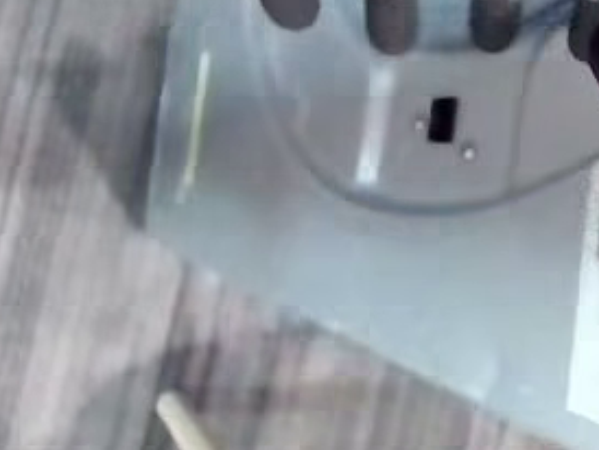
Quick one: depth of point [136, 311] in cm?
Point [136, 311] lies at roughly 61.7 centimetres from the camera.
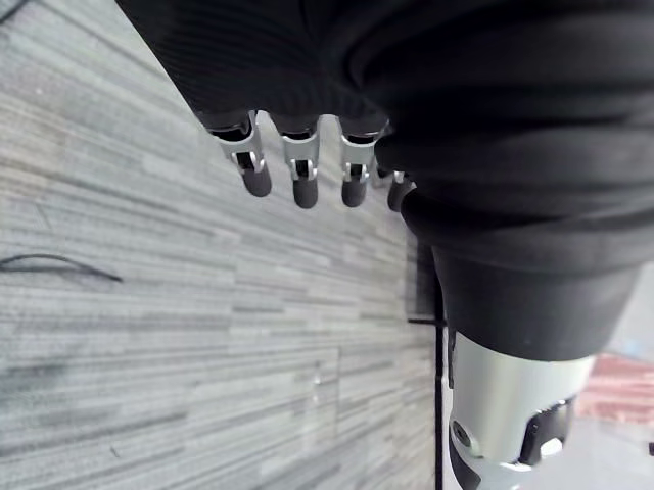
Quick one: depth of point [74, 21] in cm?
Point [74, 21] lies at roughly 53.3 centimetres from the camera.
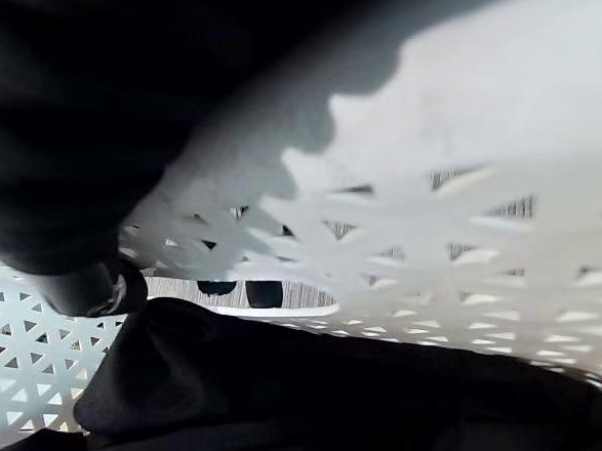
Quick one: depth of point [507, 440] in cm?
Point [507, 440] lies at roughly 12.0 centimetres from the camera.
